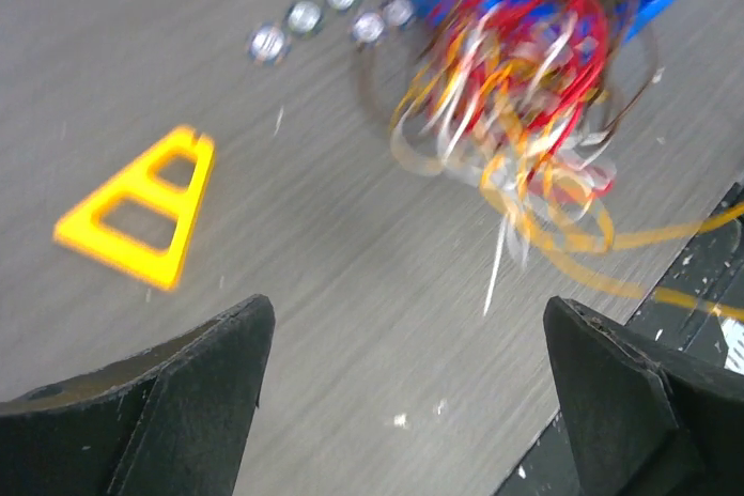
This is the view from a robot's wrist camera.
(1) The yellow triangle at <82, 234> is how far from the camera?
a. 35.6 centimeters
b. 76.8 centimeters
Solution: a
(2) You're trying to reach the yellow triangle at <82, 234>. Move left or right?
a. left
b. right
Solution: a
